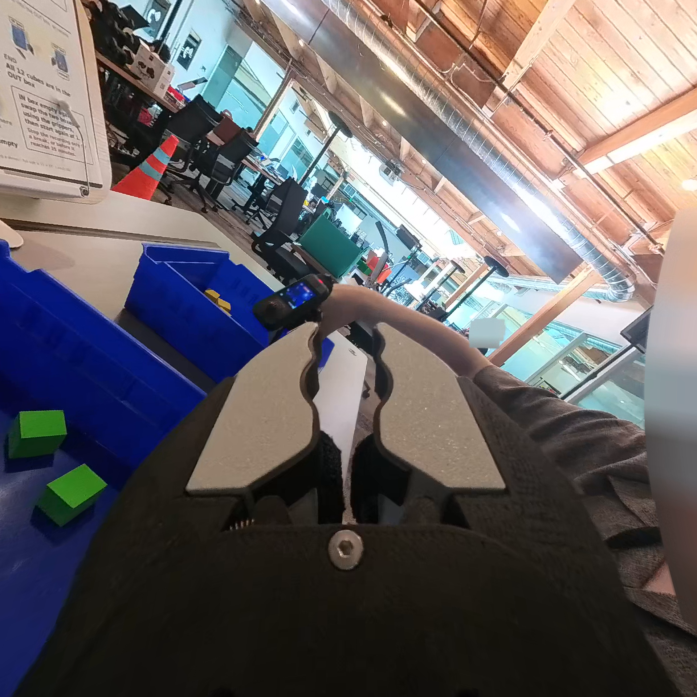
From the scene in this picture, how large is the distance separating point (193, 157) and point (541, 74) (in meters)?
3.771

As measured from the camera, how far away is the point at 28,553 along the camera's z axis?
0.190 meters

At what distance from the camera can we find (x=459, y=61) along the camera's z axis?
127.63 inches

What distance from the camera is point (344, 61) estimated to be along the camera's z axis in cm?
375.2

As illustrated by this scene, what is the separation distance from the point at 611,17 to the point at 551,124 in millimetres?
1139

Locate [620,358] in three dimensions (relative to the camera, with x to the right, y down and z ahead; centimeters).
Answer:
(336.2, 12.8, 361.8)

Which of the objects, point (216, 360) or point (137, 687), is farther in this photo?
point (216, 360)

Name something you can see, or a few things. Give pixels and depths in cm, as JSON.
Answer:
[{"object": "orange cone", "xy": [152, 170], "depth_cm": 183.5}, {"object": "stand", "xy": [45, 94], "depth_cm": 31.6}, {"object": "white table", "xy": [87, 265], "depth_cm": 43.2}]

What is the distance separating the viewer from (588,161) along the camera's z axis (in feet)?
9.883

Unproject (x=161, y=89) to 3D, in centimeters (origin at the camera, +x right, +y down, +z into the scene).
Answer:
(-152.7, -211.1, 238.7)

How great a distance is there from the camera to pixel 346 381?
0.765m

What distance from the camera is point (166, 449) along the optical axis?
2.80 inches

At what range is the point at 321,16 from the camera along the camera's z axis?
141.09 inches

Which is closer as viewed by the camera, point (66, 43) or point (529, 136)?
point (66, 43)

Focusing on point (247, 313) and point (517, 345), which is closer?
point (247, 313)

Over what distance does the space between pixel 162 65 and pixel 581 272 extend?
5.151m

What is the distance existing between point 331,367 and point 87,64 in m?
0.633

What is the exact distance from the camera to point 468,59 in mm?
3248
